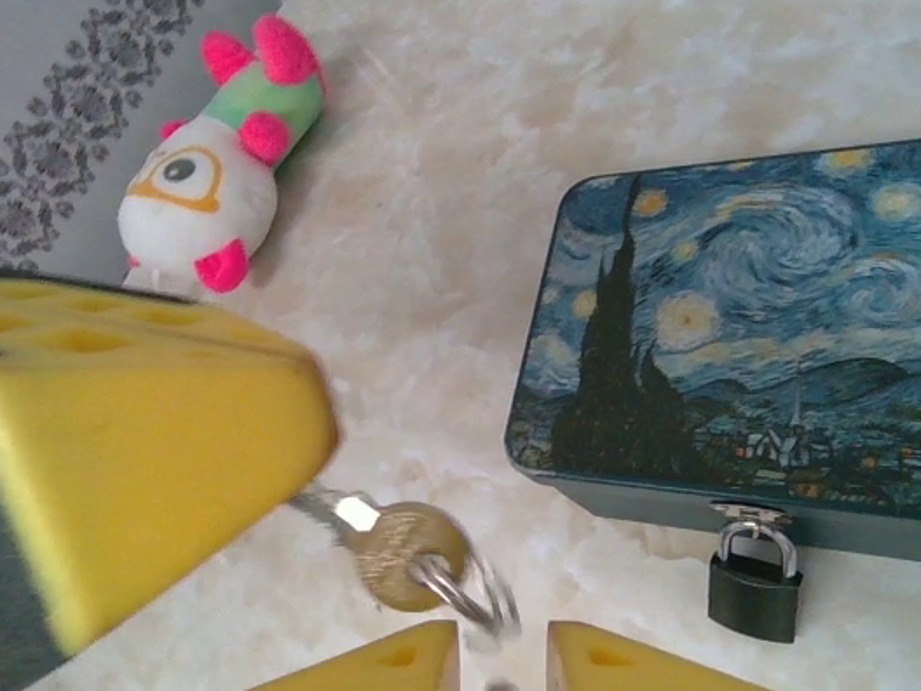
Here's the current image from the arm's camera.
- If the image were rotated by two quarter turns, would the plush toy at 220,164 sit on the left or right?
- Right
- Suppose the image were accidentally flipped horizontally. Would the plush toy at 220,164 then show up to the left or right of the padlock at 757,581?
- Right
